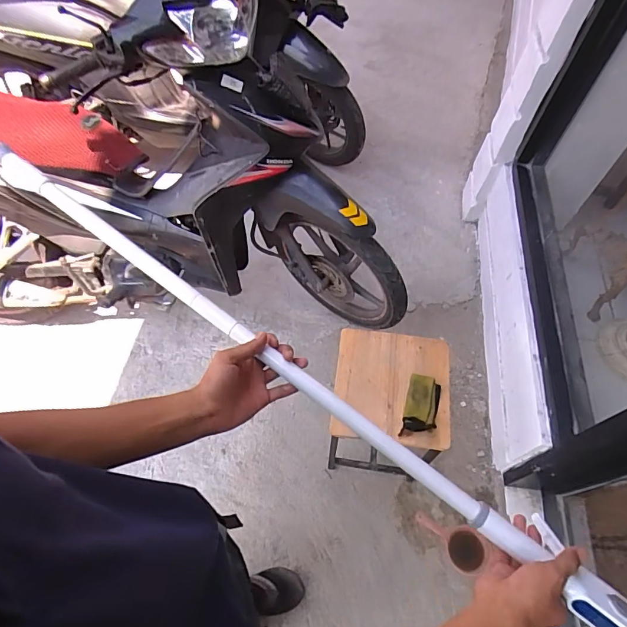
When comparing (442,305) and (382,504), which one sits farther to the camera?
(442,305)

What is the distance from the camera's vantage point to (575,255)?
173.6cm

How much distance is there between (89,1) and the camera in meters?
1.528

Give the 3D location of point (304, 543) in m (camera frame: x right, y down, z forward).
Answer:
(-0.024, 0.671, 1.275)

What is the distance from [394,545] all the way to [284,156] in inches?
45.53

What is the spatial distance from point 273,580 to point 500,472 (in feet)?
2.445

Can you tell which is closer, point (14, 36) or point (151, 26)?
point (151, 26)

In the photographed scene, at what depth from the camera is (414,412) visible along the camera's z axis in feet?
3.343

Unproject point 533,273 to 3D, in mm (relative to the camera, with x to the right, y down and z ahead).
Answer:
(688, -122, 1332)

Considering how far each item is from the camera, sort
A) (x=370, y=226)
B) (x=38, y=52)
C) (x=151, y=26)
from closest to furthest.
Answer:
(x=151, y=26)
(x=370, y=226)
(x=38, y=52)

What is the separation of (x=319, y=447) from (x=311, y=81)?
1.390 metres

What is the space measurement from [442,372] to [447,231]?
98.3 centimetres

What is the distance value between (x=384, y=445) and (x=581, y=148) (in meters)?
1.670

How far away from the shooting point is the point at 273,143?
1117 millimetres

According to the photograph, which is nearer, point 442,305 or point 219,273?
point 219,273

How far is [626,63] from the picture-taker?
1315 mm

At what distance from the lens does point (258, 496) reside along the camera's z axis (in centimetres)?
134.9

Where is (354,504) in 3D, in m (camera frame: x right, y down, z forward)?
(0.129, 0.589, 1.341)

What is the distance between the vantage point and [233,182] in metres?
1.146

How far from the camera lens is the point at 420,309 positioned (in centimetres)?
172.0

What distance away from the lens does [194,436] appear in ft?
1.636

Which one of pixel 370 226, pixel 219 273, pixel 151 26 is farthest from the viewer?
pixel 219 273

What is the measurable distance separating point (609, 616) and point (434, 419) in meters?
0.583
